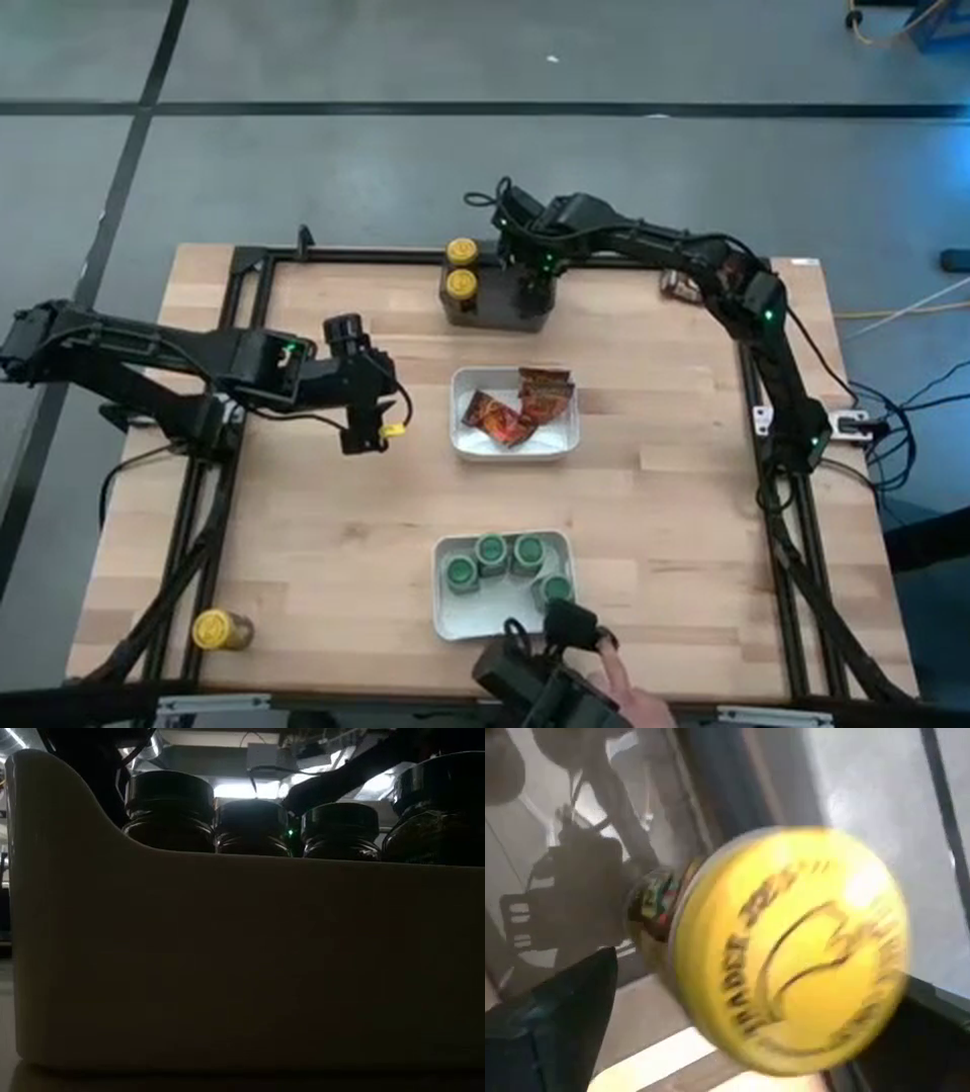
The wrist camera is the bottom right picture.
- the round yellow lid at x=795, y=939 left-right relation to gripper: Right
